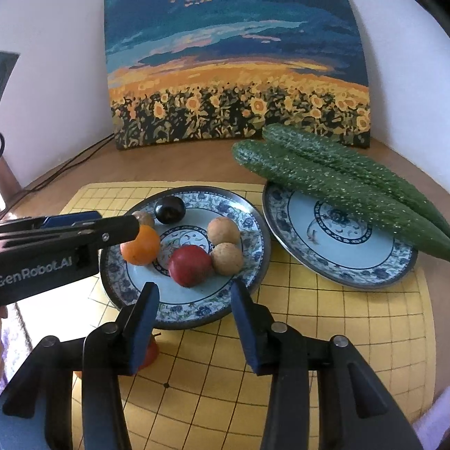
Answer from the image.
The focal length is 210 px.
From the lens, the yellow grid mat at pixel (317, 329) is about 12.3cm away.
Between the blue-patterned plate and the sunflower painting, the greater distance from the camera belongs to the sunflower painting.
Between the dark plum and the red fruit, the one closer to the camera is the red fruit.
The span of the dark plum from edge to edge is 3.0cm.
